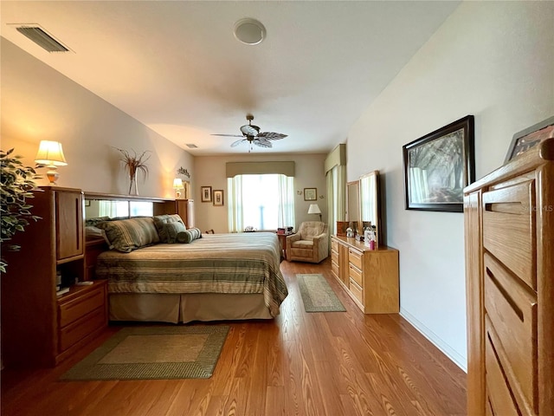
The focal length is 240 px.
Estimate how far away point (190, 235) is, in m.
3.33
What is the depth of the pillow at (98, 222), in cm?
277.8
